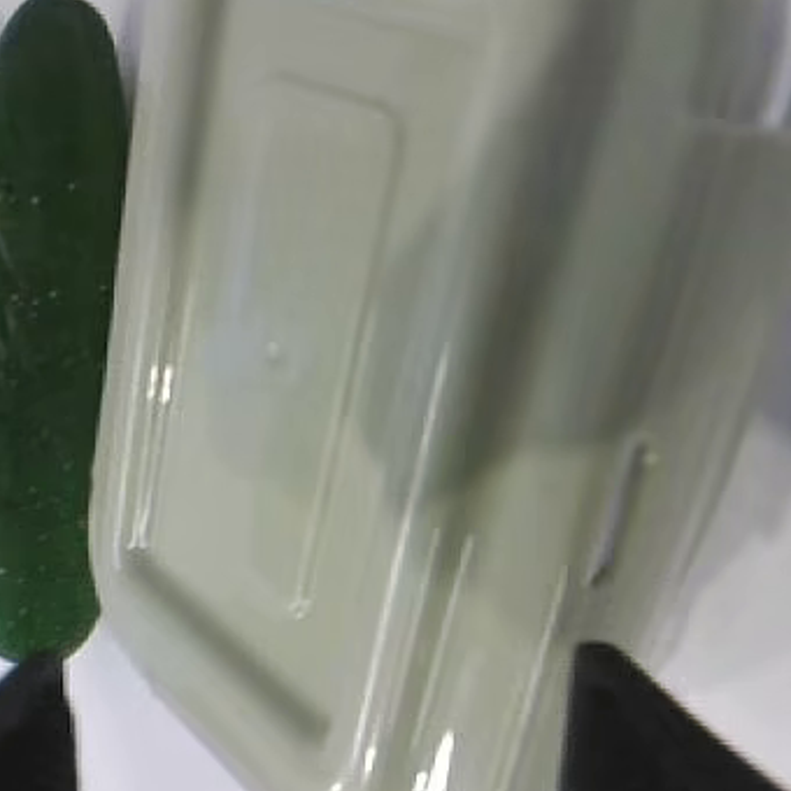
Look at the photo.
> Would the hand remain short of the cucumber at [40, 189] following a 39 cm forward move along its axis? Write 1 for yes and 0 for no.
0
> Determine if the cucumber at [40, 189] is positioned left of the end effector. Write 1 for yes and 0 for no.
1
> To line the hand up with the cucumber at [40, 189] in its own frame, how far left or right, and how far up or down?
6.0 cm to the left, 2.5 cm up
